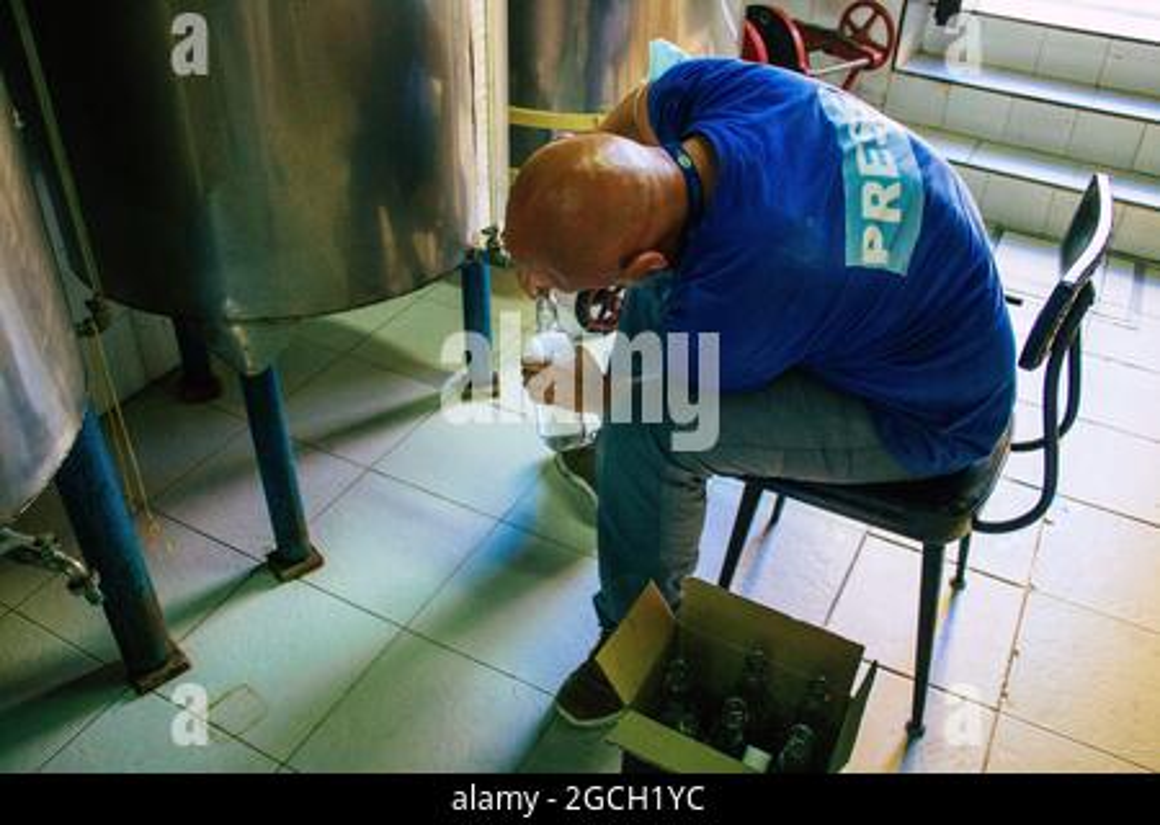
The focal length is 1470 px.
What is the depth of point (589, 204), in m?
1.91
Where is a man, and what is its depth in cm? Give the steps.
Pixel: (779, 302)
Edges: (614, 715), (795, 76)
Size in the image = √((795 − 614)² + (715 − 76)²) = 664 px
True size ≈ 92.9 cm
Depth = focal length × true size ÷ size in the image = 1470 × 92.9 ÷ 664 = 205.7 cm
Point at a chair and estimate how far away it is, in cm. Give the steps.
Pixel: (967, 485)
Edges: (730, 583), (1112, 202)
Size in the image = √((1112 − 730)² + (583 − 202)²) = 540 px
True size ≈ 80.0 cm
Depth = focal length × true size ÷ size in the image = 1470 × 80.0 ÷ 540 = 217.8 cm
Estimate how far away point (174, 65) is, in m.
2.06
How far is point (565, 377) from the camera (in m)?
2.35
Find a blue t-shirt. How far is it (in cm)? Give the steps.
Pixel: (841, 261)
Edges: (681, 65), (991, 447)
Size in the image = √((991 − 681)² + (447 − 65)²) = 492 px
True size ≈ 68.3 cm
Depth = focal length × true size ÷ size in the image = 1470 × 68.3 ÷ 492 = 204.1 cm
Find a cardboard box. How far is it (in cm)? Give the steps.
Pixel: (720, 671)
Edges: (599, 663), (872, 681)
Size in the image = √((872 − 599)² + (681 − 663)²) = 274 px
True size ≈ 41.9 cm
Depth = focal length × true size ÷ size in the image = 1470 × 41.9 ÷ 274 = 224.8 cm
